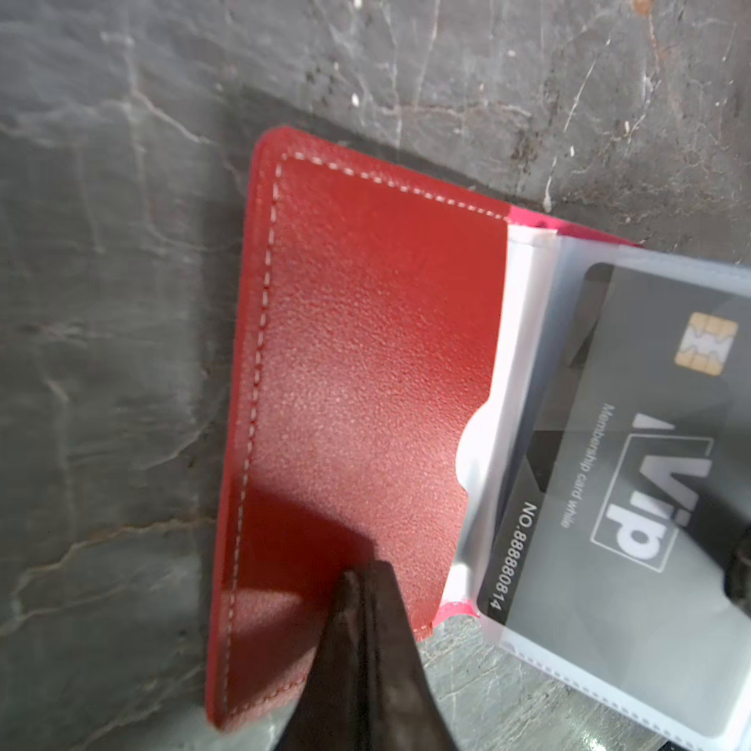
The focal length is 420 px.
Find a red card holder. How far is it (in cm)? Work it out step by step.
Location: (374, 248)
Endpoints: (259, 714), (439, 181)
Size in pixels = √((439 - 259)² + (714 - 181)²) = 563 px
True size ≈ 11.1 cm
Depth = focal length × true size / size in pixels = 420 × 11.1 / 563 = 8.3 cm
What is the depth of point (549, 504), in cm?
10.6
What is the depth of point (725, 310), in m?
0.089
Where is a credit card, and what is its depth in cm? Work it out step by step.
Location: (708, 395)
Endpoints: (602, 679), (742, 296)
Size in pixels = √((742 - 602)² + (679 - 296)²) = 408 px
True size ≈ 8.8 cm
Depth = focal length × true size / size in pixels = 420 × 8.8 / 408 = 9.1 cm
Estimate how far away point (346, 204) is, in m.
0.075
